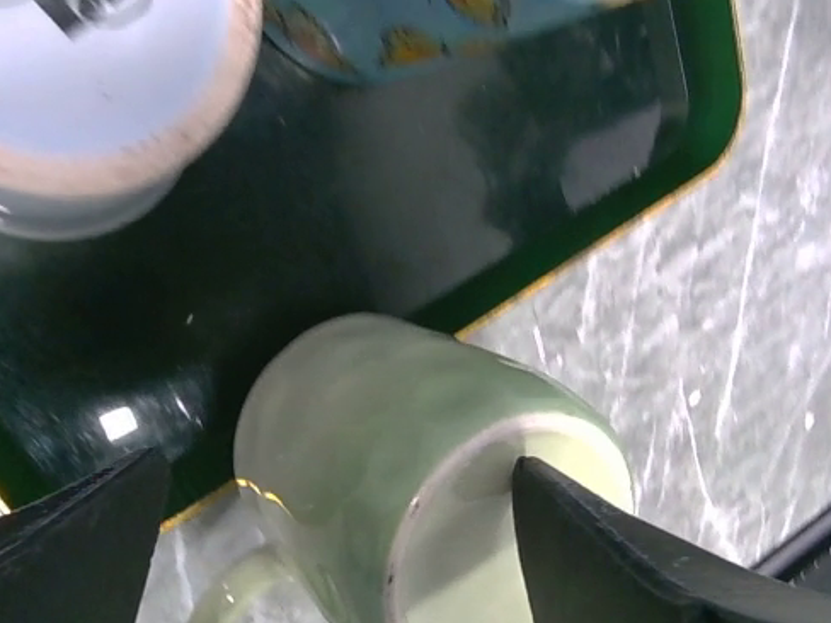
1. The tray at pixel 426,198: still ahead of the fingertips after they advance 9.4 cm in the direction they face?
Yep.
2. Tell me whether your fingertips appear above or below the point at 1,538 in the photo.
Above.
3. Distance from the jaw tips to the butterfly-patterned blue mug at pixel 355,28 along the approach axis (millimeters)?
About 98 mm.
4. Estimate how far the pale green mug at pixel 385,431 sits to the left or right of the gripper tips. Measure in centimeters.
1.1 cm to the right.
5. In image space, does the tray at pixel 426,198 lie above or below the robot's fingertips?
Above.
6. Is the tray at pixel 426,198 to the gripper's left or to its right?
Right.
